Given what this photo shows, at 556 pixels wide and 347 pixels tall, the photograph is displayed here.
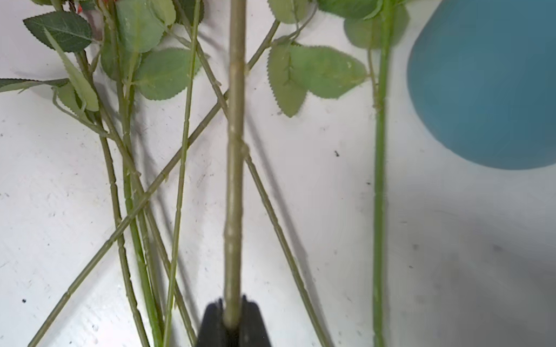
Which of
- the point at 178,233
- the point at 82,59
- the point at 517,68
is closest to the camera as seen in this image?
the point at 517,68

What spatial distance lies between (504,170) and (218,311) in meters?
0.201

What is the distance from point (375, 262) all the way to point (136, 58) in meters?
0.192

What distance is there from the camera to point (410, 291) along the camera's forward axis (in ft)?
0.717

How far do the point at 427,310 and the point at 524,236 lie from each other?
65mm

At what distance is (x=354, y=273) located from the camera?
0.222 meters

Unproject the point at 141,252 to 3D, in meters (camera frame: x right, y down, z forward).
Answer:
(-0.083, 0.044, 0.220)

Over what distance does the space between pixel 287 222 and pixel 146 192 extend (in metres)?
0.089

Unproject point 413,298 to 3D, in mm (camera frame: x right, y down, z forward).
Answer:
(70, 60, 218)

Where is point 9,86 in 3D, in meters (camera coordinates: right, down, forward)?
(-0.185, -0.055, 0.224)

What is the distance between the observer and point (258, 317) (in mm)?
92

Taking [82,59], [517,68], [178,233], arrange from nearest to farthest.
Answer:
[517,68] → [178,233] → [82,59]

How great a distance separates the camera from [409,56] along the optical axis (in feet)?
0.776

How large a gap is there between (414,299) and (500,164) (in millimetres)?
83

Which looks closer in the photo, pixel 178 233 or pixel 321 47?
pixel 178 233

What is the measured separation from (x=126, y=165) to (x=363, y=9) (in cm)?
19.2

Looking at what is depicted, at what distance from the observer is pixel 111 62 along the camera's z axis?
23.7cm

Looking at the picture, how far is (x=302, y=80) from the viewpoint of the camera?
24.3 centimetres

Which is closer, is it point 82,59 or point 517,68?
point 517,68

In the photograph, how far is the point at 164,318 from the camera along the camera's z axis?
21.8 centimetres

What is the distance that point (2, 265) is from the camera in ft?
0.764

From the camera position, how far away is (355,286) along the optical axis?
0.220m

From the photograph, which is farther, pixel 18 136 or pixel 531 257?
pixel 18 136
